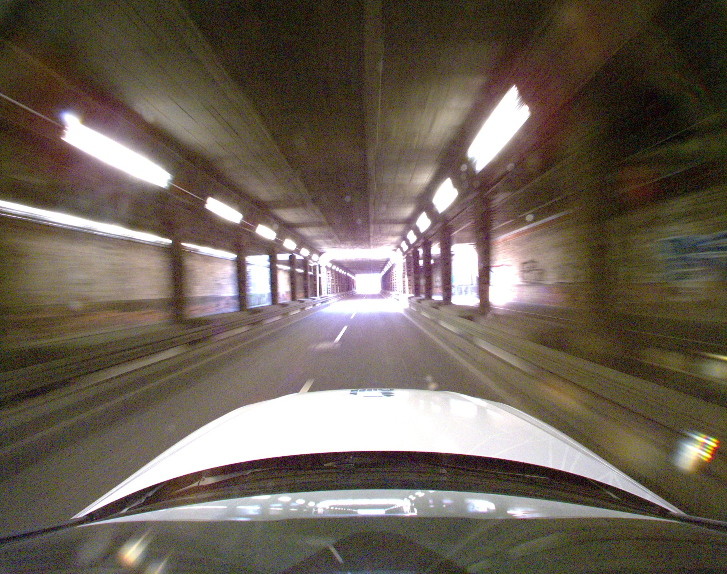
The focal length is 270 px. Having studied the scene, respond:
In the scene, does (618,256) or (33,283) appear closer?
(618,256)

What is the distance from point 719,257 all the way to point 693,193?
1852 millimetres

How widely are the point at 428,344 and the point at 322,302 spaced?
18.6m

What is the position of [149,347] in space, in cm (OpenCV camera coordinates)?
(-427, 120, 530)

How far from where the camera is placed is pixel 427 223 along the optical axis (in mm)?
11283

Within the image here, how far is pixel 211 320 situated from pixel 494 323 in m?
7.27

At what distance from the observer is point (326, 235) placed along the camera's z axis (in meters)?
16.8

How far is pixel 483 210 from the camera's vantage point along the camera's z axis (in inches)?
264

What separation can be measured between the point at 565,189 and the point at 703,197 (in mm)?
7456

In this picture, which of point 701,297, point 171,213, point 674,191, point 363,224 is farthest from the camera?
point 363,224

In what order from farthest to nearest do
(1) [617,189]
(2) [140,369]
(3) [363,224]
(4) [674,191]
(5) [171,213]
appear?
(3) [363,224], (4) [674,191], (5) [171,213], (2) [140,369], (1) [617,189]

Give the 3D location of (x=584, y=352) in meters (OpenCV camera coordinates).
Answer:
(2.72, 0.83, 3.44)

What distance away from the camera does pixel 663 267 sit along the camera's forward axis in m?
8.31

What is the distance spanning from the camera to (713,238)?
711 centimetres

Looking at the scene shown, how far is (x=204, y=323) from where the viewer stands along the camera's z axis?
25.1ft

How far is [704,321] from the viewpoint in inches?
278

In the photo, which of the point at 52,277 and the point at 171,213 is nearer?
the point at 171,213

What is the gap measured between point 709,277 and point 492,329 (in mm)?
7054

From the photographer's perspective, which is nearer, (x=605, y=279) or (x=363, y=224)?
(x=605, y=279)

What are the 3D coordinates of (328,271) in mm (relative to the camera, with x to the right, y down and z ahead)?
(-4647, -1616, 31814)

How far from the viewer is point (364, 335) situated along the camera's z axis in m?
8.69

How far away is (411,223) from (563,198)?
1089 cm

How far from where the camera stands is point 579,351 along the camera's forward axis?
11.5 ft
